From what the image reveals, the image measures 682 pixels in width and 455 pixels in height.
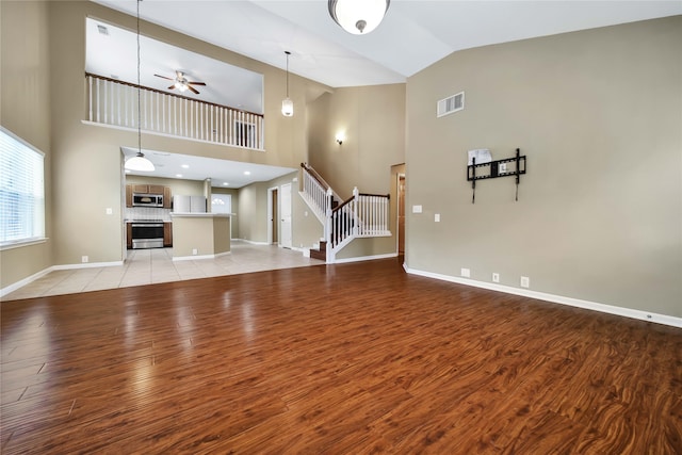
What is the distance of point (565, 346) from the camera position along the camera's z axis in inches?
81.9

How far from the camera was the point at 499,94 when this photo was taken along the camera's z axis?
364 cm

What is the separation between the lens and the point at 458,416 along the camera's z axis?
52.6 inches

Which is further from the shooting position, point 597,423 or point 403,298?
point 403,298

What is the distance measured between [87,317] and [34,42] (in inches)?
185

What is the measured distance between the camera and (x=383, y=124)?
7309mm

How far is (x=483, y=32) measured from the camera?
340 centimetres

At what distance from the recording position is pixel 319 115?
916cm

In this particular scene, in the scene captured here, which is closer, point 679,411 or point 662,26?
point 679,411

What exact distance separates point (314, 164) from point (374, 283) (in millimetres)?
6295

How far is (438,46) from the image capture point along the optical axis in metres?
3.88

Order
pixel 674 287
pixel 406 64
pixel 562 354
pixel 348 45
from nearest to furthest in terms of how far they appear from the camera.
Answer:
1. pixel 562 354
2. pixel 674 287
3. pixel 348 45
4. pixel 406 64

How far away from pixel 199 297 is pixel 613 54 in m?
5.51

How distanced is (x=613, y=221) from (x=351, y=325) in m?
3.03

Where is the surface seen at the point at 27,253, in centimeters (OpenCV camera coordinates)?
(-466, 38, 386)

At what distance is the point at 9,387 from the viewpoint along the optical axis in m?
1.53

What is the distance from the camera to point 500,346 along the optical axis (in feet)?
6.79

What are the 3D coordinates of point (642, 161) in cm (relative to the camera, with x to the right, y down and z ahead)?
(306, -67, 264)

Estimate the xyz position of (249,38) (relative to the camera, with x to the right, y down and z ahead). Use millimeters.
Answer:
(-2030, -4202, 5789)

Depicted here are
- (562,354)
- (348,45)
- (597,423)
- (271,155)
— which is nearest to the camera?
(597,423)

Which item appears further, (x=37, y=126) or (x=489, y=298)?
(x=37, y=126)

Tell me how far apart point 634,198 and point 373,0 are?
321 centimetres

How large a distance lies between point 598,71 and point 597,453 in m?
3.67
